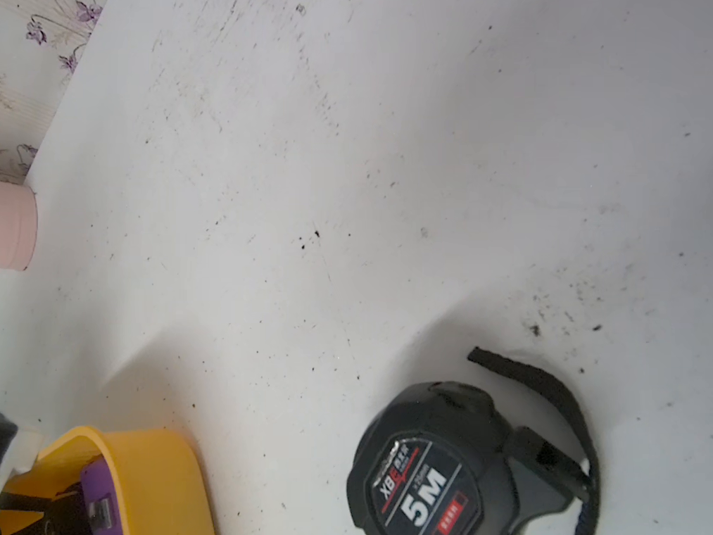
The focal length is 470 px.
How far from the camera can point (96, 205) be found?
0.414 metres

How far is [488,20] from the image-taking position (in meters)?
0.218

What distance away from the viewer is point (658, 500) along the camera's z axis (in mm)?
163

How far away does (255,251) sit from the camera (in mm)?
288

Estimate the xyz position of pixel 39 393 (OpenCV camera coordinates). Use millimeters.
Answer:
(-333, 124, 459)

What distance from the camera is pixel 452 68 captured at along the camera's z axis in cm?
22.5

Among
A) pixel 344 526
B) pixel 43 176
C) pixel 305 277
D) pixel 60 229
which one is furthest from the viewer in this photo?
pixel 43 176

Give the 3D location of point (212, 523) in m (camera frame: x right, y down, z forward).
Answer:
(-0.091, 0.151, 0.278)

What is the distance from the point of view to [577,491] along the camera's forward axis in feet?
0.503

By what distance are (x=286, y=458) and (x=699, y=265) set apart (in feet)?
0.669

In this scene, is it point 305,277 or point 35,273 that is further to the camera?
point 35,273

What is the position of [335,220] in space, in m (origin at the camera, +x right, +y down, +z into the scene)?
(-0.012, -0.022, 0.254)

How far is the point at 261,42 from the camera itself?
0.302 meters

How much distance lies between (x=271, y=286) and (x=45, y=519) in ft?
0.806

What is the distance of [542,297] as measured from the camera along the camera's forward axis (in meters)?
0.192

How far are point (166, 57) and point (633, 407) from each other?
365mm

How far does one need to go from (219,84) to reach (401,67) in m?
0.142

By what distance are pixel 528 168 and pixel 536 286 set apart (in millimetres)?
44

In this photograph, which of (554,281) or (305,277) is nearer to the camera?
(554,281)

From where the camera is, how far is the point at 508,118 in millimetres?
208

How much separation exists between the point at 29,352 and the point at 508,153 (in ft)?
1.695

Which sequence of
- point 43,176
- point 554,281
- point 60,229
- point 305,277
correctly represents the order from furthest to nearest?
1. point 43,176
2. point 60,229
3. point 305,277
4. point 554,281

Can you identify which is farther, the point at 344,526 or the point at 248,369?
the point at 248,369
